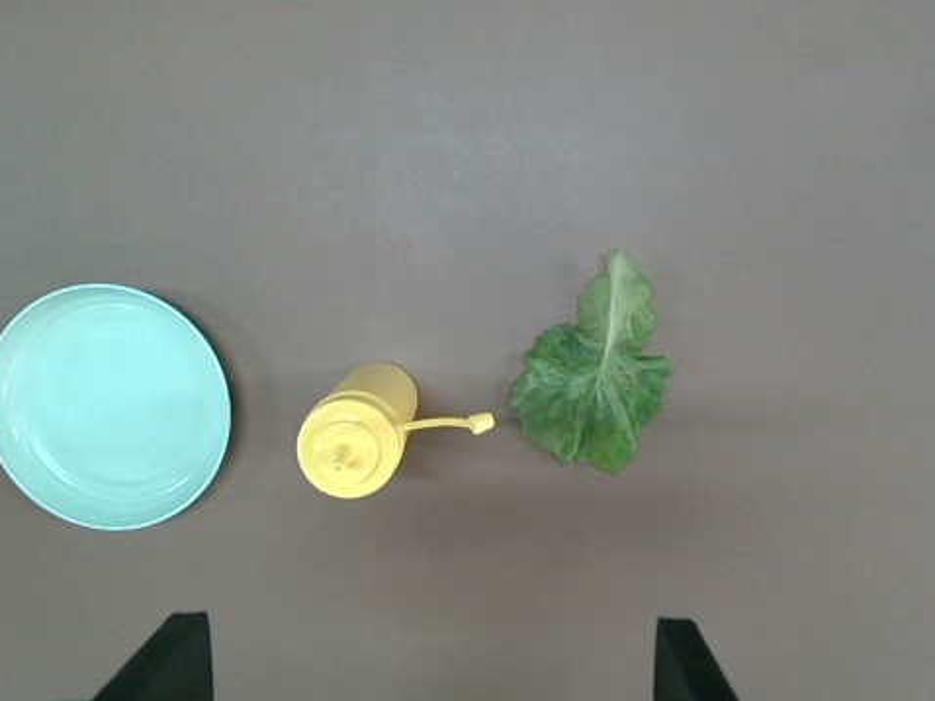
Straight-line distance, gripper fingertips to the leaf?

~44.1 cm.

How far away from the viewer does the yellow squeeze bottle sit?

~44.3 cm.

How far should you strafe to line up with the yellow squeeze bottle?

6.6 cm left.

